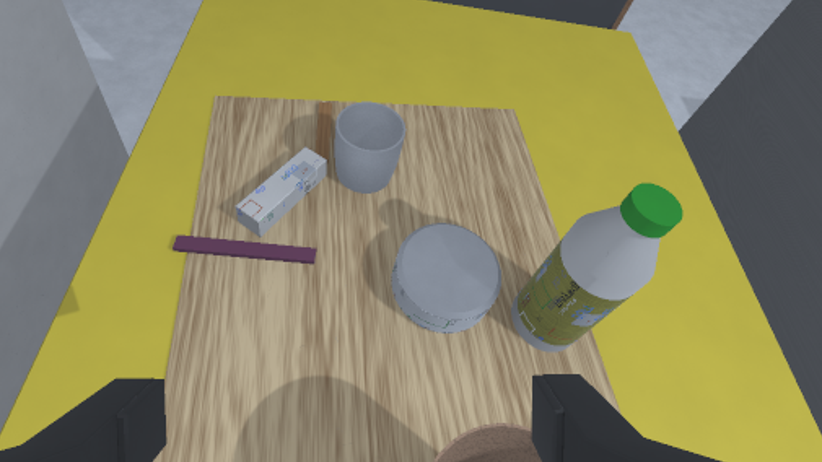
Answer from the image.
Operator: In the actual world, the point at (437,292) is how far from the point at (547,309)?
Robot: 8.1 cm
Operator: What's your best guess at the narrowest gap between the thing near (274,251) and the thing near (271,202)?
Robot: 0.7 cm
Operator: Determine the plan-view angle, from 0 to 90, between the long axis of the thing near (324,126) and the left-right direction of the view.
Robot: 87°
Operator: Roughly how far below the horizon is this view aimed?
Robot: 56°
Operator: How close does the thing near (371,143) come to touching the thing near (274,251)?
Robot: 7.0 cm
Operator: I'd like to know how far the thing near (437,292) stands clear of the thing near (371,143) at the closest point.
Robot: 6.2 cm
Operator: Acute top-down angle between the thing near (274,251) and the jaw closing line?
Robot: 2°
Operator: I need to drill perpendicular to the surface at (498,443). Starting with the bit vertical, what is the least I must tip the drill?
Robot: 86°
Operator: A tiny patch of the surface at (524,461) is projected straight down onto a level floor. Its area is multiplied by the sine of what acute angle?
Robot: 5°
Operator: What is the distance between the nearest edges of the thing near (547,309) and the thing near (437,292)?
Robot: 1.9 cm
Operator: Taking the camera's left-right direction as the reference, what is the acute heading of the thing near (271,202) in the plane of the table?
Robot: 57°
